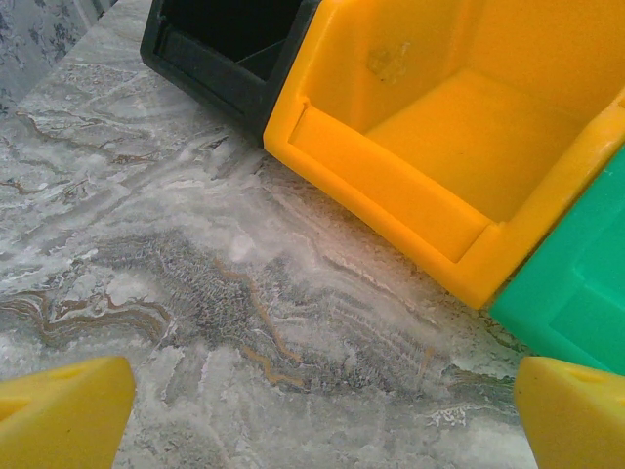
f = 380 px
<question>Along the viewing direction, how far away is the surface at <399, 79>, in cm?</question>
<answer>21.4 cm</answer>
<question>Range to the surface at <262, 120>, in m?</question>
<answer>0.182 m</answer>
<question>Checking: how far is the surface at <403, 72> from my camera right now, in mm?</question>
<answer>213 mm</answer>
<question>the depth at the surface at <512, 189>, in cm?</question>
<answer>19.8 cm</answer>
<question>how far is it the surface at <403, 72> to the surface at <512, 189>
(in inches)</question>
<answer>3.4 in</answer>
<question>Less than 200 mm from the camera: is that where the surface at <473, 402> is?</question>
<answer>yes</answer>
